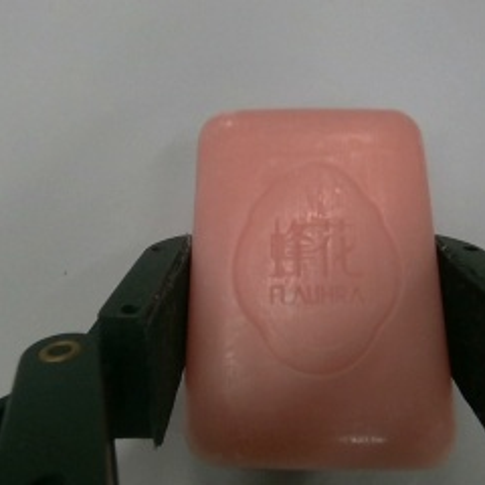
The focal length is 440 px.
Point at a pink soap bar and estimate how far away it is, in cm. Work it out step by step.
Position in the image: (318, 370)
Edges: (192, 288), (437, 288)
Size in the image = 437 - 192 = 245 px
True size ≈ 4.6 cm
Distance from the camera = focal length × true size / size in the image = 440 × 4.6 / 245 = 8.3 cm
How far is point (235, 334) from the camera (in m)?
0.079
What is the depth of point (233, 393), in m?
0.077
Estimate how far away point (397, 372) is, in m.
0.077
